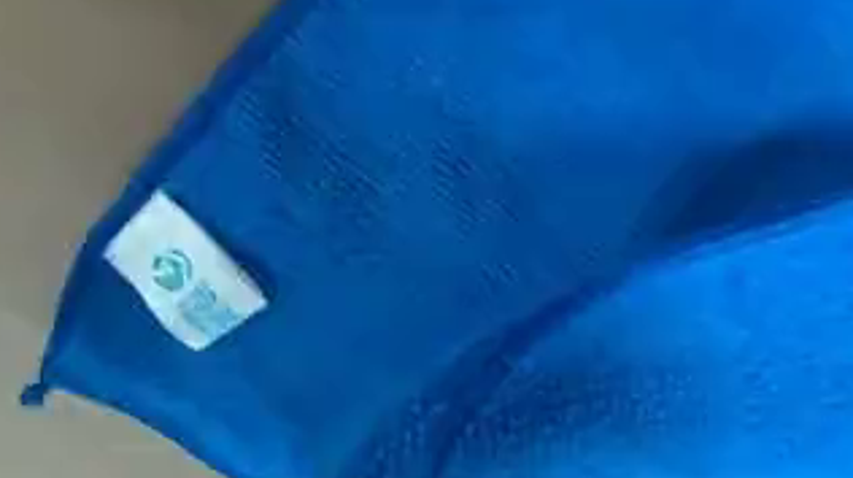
Q1. If the centre marker had to be moved to sit on the tag at 182,274, should the marker go right or left?
A) right B) left
A1. B)

Q2. As a diptych made by cutting this image in two, which panel shows the tag at 182,274, left or right?
A) left B) right
A2. A)

